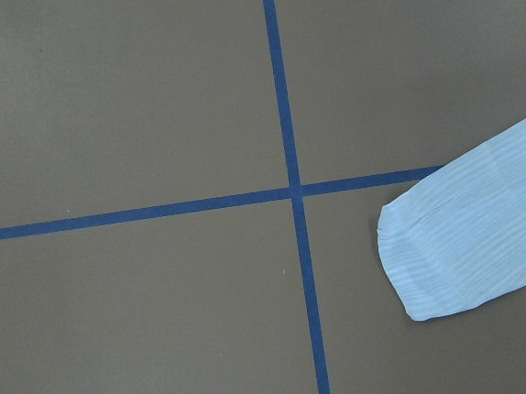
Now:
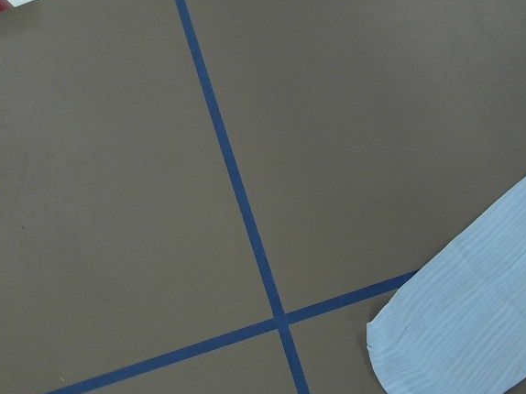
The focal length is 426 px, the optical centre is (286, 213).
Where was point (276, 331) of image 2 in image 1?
[289, 200]
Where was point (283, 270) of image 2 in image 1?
[307, 141]
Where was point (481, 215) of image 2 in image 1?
[522, 120]
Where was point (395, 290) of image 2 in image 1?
[418, 180]
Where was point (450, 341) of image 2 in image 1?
[461, 238]
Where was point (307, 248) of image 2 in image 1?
[335, 123]
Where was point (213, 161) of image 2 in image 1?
[252, 13]
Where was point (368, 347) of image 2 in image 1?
[378, 230]
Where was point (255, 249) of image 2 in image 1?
[281, 115]
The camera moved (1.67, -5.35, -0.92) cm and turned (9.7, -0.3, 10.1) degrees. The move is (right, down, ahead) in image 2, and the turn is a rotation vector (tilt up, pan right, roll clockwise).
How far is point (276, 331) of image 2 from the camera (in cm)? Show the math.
In image 1: (289, 200)
Lens distortion: small
Corrected for the turn = (289, 200) rotated by (-9.7, 0.3, -10.1) degrees = (295, 272)
Parallax in y = 272 - 331 = -59 px
Pixels from centre = 272 - 213 = 59 px
Depth = (focal length · move down - pixels from centre · move ahead) / parallax = (426 · (-5.35) - 59 · (-0.92)) / (-59) = (-2279.1 - (-54.28)) / (-59) = -2224.82 / (-59) = 37.7 cm
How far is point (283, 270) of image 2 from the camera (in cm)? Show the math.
In image 1: (307, 141)
Lens distortion: small
Corrected for the turn = (307, 141) rotated by (-9.7, 0.3, -10.1) degrees = (302, 211)
Parallax in y = 211 - 270 = -59 px
Pixels from centre = 211 - 213 = -2 px
Depth = (focal length · move down - pixels from centre · move ahead) / parallax = (426 · (-5.35) - (-2) · (-0.92)) / (-59) = (-2279.1 - 1.84) / (-59) = -2280.94 / (-59) = 38.7 cm
